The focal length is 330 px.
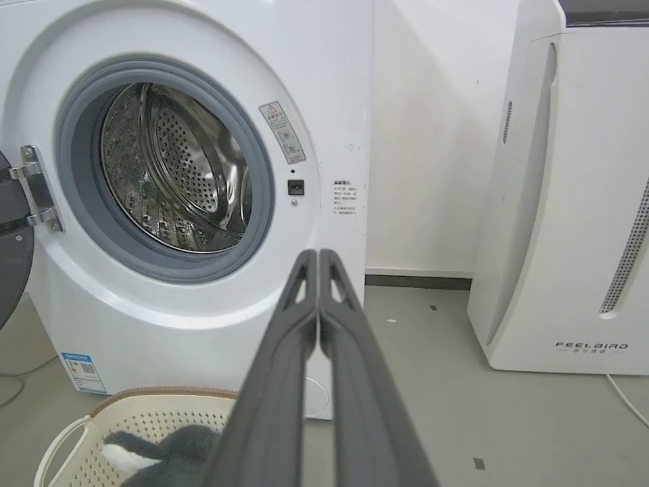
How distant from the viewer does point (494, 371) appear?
0.773 metres

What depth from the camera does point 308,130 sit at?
40.5 cm

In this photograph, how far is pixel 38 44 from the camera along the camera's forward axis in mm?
401

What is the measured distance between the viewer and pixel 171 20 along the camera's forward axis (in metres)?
0.381

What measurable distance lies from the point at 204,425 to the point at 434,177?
78.8cm

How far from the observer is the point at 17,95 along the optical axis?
43.3 centimetres

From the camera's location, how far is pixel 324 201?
0.439 metres

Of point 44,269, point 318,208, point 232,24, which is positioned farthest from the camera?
point 44,269

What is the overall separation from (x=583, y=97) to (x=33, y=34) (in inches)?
30.29

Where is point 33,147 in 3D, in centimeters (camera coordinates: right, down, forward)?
(-43.4, -14.4, 46.8)

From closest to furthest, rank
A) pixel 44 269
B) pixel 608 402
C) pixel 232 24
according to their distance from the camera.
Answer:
1. pixel 232 24
2. pixel 44 269
3. pixel 608 402

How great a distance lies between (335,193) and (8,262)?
1.626 ft

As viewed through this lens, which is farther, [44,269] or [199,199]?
[199,199]

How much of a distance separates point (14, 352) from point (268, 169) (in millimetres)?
946

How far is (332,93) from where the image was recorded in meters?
0.383

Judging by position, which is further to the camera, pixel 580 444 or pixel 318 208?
pixel 580 444

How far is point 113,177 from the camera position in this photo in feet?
1.874

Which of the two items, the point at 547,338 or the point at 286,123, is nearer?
the point at 286,123

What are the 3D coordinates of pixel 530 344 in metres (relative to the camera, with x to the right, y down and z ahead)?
(0.432, 0.213, 0.711)

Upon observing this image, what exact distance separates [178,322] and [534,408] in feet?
2.344

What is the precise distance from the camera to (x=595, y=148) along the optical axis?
1.719 ft

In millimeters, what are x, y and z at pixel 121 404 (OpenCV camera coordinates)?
(-338, 268, 536)

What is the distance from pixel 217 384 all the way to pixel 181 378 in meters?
0.071
